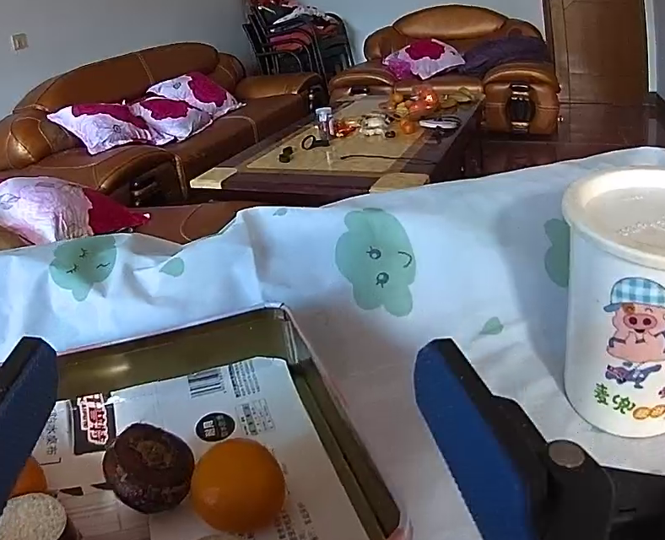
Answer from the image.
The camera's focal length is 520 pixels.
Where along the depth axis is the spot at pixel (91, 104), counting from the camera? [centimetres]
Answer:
237.6 cm, roughly.
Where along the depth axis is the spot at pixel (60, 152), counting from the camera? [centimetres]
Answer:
217.9 cm, roughly.
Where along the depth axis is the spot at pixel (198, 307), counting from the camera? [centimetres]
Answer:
27.2 cm, roughly.
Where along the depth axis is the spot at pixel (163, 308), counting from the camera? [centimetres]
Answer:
26.9 cm, roughly.
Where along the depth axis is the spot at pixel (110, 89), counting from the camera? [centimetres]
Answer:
261.6 cm, roughly.
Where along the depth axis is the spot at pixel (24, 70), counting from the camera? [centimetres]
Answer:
235.0 cm, roughly.
